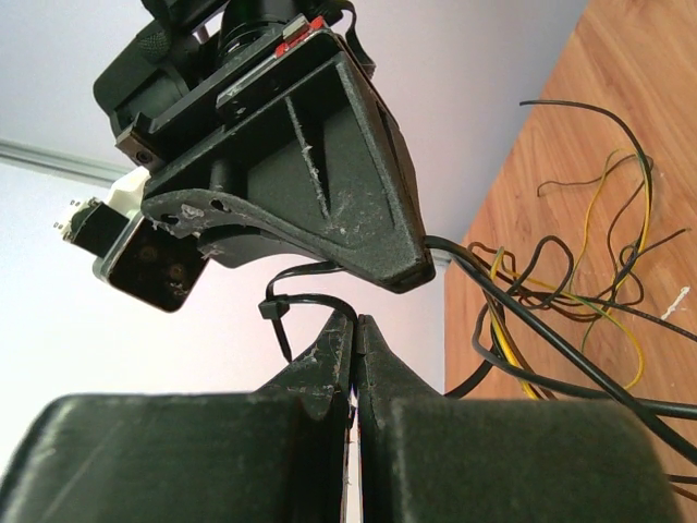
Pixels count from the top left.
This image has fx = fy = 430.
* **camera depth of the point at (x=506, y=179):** 596 mm
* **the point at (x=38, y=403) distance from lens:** 567 mm
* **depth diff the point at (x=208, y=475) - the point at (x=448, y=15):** -530 mm
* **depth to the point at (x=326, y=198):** 133 mm
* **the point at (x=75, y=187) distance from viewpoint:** 838 mm
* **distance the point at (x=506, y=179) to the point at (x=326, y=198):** 523 mm
